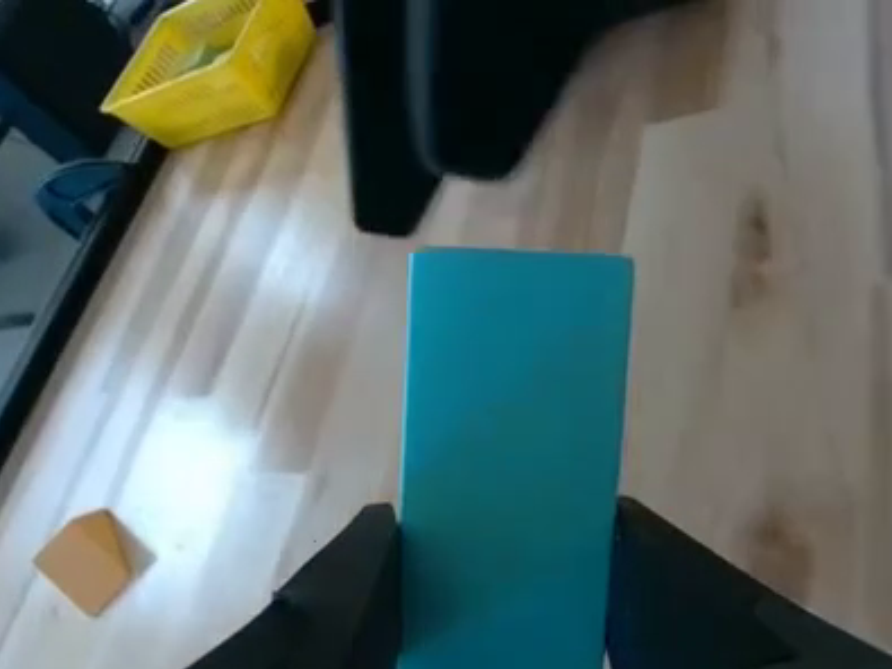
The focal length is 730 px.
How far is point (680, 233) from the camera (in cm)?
28.8
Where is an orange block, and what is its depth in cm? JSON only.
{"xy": [80, 561], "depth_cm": 36.0}
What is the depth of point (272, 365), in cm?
38.3
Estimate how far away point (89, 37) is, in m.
3.090
